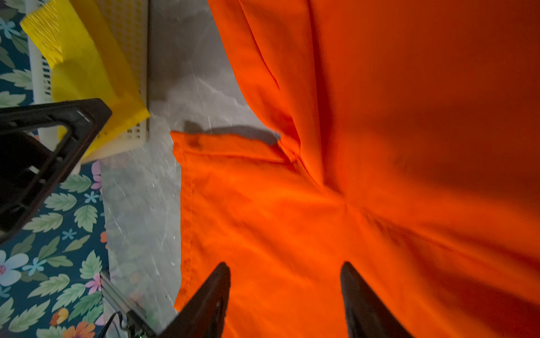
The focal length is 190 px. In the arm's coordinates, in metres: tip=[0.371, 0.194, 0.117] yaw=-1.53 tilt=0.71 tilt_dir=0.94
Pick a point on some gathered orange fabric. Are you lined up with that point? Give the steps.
Gathered orange fabric: pixel (394, 182)
Going straight down, the gripper lands at: (333, 221)
Gap right in the picture ≈ 0.044 m
Gap up in the picture ≈ 0.034 m
Picture right, in the arm's axes = (cos(yaw), sin(yaw)) = (cos(-1.53), sin(-1.53)) = (0.041, -0.999)
Picture up, in the arm's axes = (-sin(yaw), cos(yaw)) = (0.999, 0.041)
Move = gap right × picture right + gap up × picture up = 0.044 × (0.041, -0.999) + 0.034 × (0.999, 0.041) = (0.036, -0.043) m
Goal = tip + move = (0.371, 0.194) + (0.036, -0.043) = (0.407, 0.151) m
Distance to move = √(0.036² + (-0.043)²) = 0.056 m
Lined up (within 0.02 m)? 0.056 ≥ 0.02, so no
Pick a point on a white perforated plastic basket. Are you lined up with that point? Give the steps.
White perforated plastic basket: pixel (124, 14)
Going straight down, the gripper lands at: (333, 221)
Gap right in the picture ≈ -0.310 m
Gap up in the picture ≈ 0.251 m
Picture right, in the arm's axes = (cos(yaw), sin(yaw)) = (cos(-1.53), sin(-1.53)) = (0.041, -0.999)
Picture up, in the arm's axes = (-sin(yaw), cos(yaw)) = (0.999, 0.041)
Move = gap right × picture right + gap up × picture up = -0.310 × (0.041, -0.999) + 0.251 × (0.999, 0.041) = (0.238, 0.320) m
Goal = tip + move = (0.371, 0.194) + (0.238, 0.320) = (0.609, 0.514) m
Distance to move = √(0.238² + 0.320²) = 0.399 m
Lined up (within 0.02 m)? 0.399 ≥ 0.02, so no
